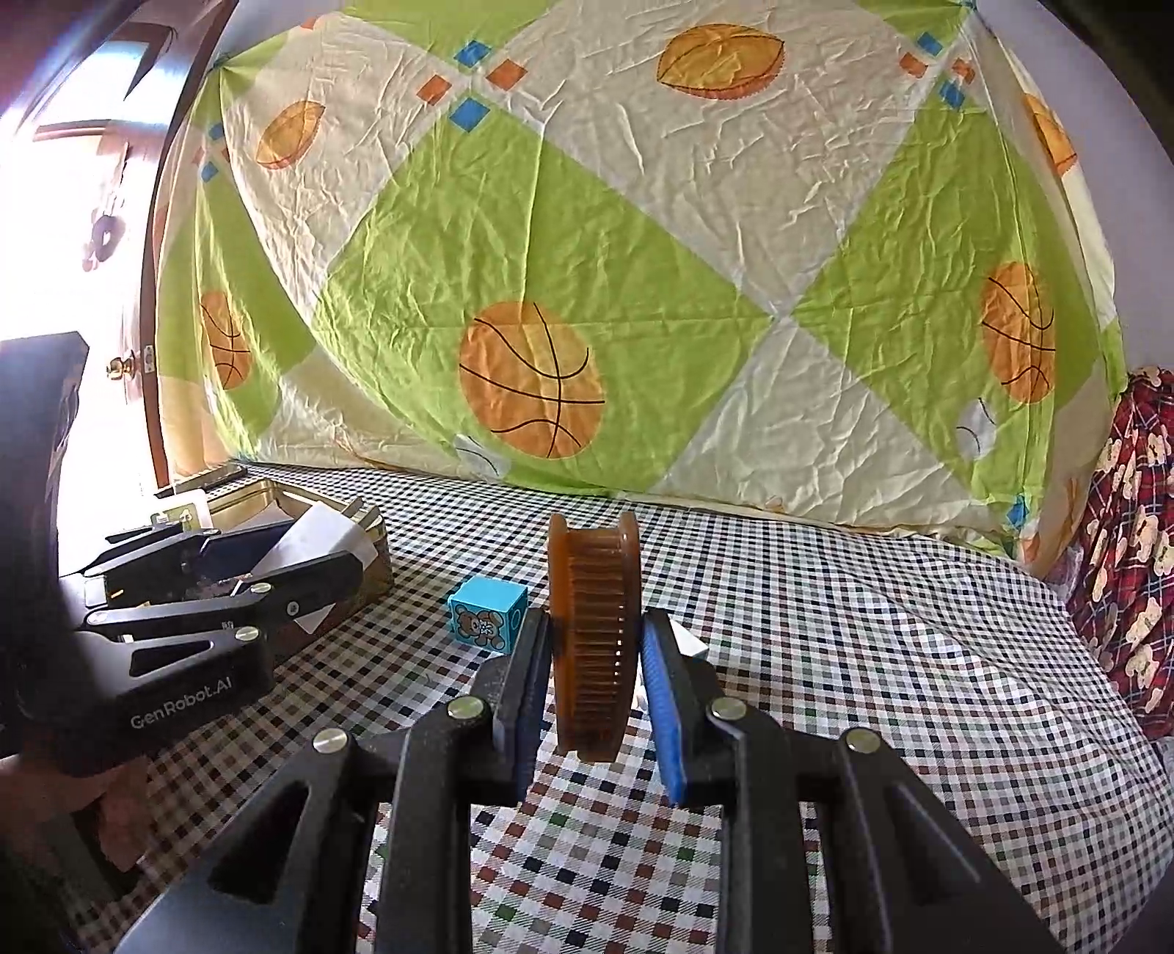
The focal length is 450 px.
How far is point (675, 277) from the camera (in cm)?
37.2
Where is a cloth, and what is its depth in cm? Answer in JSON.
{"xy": [844, 661], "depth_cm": 24.7}
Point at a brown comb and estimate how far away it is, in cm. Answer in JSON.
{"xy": [593, 631], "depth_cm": 10.9}
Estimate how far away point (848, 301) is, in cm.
34.5
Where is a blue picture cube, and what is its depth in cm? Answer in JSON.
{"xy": [489, 613], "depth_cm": 24.7}
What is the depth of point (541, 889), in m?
0.121
